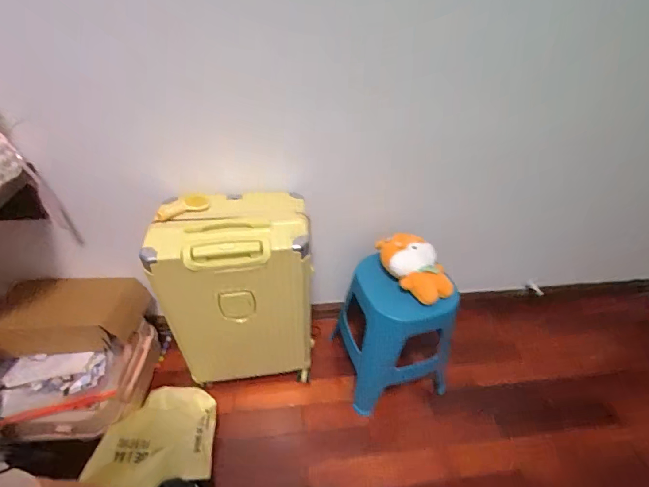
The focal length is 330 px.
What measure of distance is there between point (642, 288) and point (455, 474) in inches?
58.36

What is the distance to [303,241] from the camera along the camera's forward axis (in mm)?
859

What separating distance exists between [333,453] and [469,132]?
1.08 metres

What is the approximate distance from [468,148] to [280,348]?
86.2 centimetres

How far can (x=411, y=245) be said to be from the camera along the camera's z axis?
100.4 cm

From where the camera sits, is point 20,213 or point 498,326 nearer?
point 20,213

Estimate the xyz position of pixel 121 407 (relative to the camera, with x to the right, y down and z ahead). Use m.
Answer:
(-0.630, 0.507, 1.032)

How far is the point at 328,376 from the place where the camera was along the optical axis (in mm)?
1288

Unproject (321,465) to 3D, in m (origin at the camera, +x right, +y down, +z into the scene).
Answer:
(-0.009, 0.719, 1.080)

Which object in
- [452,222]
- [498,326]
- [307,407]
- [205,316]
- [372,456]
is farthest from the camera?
[498,326]

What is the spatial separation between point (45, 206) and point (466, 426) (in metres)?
1.57

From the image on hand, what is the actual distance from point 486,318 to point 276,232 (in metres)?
1.16

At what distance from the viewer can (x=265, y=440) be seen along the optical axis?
1.14 metres

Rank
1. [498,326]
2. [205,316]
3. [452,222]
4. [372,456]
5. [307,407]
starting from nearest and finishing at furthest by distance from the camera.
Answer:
1. [205,316]
2. [372,456]
3. [307,407]
4. [452,222]
5. [498,326]

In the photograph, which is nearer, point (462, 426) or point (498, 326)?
point (462, 426)

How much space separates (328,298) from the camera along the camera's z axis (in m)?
1.46

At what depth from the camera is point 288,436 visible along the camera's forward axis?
1.15 metres

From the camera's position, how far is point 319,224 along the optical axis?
123.3cm

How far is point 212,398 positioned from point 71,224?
2.425 feet

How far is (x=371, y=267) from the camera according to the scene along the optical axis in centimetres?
108.6

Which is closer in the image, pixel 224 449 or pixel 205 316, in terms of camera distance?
pixel 205 316

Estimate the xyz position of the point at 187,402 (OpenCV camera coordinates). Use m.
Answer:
(-0.482, 0.558, 1.173)

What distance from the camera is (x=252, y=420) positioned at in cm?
118.7
